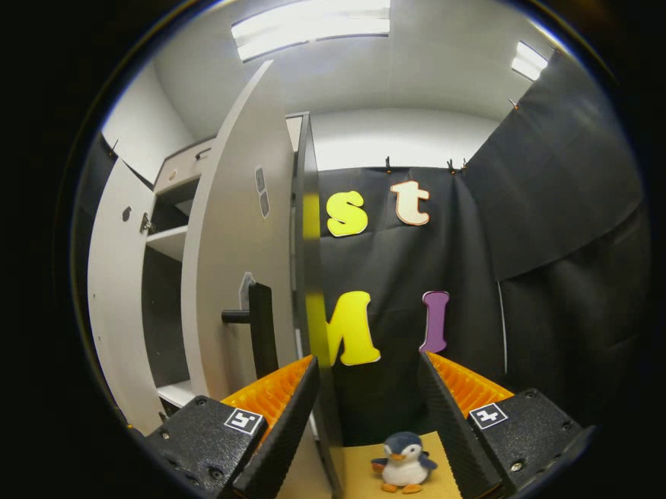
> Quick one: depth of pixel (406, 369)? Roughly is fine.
86 centimetres
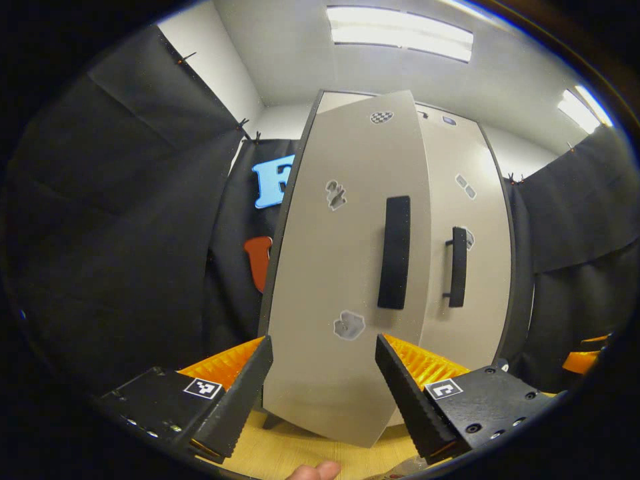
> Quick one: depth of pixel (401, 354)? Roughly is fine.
10 centimetres
